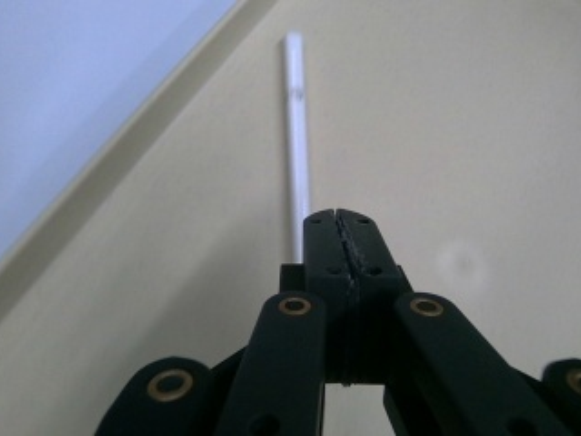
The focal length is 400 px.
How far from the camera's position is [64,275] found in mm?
133

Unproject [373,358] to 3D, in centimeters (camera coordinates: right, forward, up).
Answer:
(1.6, 7.5, -2.7)

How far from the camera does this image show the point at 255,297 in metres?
0.140

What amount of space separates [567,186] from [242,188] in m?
0.148

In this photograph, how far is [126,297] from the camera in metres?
0.133

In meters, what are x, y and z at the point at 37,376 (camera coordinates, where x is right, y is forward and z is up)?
(-0.078, 0.122, -0.049)

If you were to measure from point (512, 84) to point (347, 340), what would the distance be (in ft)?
0.580

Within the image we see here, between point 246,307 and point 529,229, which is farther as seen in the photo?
point 529,229

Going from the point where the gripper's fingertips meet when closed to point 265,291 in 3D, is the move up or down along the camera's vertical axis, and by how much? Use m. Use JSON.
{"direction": "down", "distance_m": 0.019}

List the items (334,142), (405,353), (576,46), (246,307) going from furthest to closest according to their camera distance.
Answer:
(576,46) > (334,142) > (246,307) > (405,353)

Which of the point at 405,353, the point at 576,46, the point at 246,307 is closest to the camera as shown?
the point at 405,353

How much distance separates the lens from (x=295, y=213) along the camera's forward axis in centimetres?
15.2

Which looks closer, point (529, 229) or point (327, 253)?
point (327, 253)

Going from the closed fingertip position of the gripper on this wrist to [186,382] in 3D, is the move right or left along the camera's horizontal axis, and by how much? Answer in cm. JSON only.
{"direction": "left", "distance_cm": 2.7}

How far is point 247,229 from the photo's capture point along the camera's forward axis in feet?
0.483

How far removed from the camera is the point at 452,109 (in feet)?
0.589

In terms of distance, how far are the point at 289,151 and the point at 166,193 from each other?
0.051m

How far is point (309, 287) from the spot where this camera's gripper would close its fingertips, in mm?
41

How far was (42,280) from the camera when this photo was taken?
13.1 cm

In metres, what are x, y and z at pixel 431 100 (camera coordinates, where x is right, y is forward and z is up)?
(0.065, 0.179, 0.054)

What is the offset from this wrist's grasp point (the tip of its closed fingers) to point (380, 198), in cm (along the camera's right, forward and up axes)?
(2.4, 4.6, 1.5)

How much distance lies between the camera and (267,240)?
5.78 inches

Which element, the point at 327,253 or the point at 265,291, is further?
the point at 265,291

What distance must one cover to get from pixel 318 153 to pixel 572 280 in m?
0.119

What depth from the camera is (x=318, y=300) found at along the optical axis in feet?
0.226

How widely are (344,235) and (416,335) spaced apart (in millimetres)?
32
